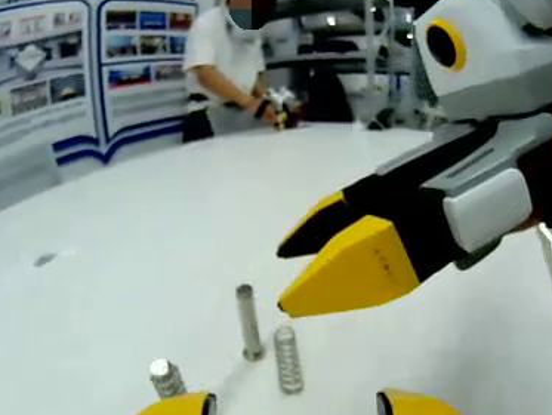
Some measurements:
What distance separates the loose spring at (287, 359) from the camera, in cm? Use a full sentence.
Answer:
The camera is separated from the loose spring at (287, 359) by 19.2 centimetres.
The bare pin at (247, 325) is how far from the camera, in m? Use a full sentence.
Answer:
Looking through the camera, the bare pin at (247, 325) is about 0.195 metres away.
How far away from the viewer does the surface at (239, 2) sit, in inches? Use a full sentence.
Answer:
In this image, the depth of the surface at (239, 2) is roughly 51.0 inches.
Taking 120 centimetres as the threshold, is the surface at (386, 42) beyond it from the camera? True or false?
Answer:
true
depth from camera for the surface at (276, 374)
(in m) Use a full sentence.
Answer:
The distance from the camera to the surface at (276, 374) is 0.190 metres.
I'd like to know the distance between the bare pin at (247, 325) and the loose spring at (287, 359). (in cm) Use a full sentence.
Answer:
The direct distance between the bare pin at (247, 325) and the loose spring at (287, 359) works out to 3.6 centimetres.
